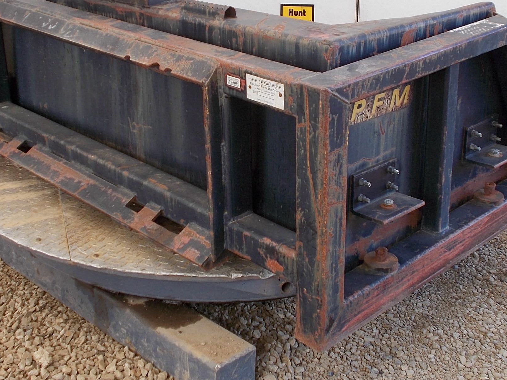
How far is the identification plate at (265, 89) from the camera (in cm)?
150.6
